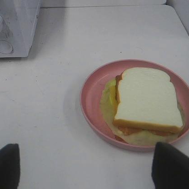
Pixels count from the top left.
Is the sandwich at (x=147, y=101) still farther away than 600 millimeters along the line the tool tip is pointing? No
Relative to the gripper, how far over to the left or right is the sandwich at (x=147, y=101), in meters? right by 0.109
